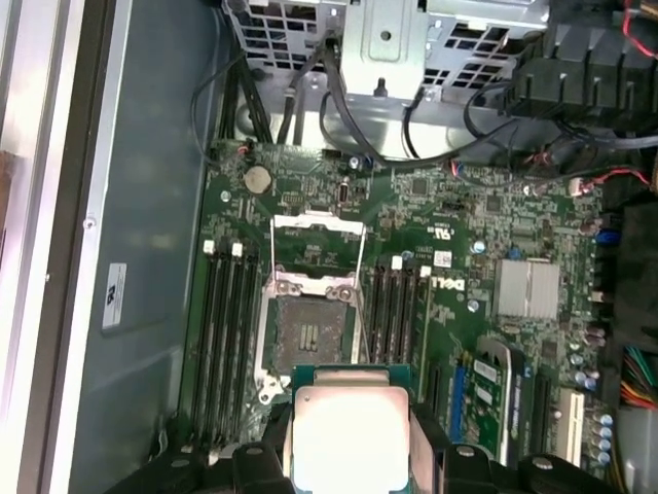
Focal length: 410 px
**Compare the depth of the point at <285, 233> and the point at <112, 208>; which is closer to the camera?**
The point at <112, 208>.

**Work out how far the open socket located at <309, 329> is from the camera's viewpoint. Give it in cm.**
Around 30.3 centimeters.

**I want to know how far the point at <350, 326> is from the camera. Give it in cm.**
Around 30.4 centimeters.

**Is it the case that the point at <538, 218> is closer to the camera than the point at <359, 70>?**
No.

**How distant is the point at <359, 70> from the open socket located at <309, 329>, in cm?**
Around 17.9 centimeters.

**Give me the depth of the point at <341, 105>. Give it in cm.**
Around 24.7 centimeters.

